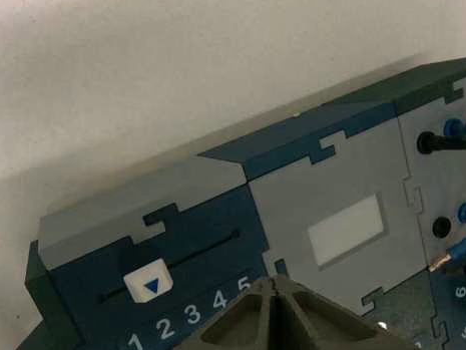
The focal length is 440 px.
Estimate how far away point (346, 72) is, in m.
0.328
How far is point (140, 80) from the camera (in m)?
0.270
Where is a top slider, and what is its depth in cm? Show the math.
Pixel: (147, 281)
Endpoints: (129, 292), (168, 272)
Apparent span = √((168 − 129)² + (292 − 272)²) = 44 px
Actual span ≈ 2.0 cm
Depth = focal length × actual span / apparent span = 440 × 2.0 / 44 = 20.0 cm
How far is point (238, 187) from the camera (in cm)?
21.3
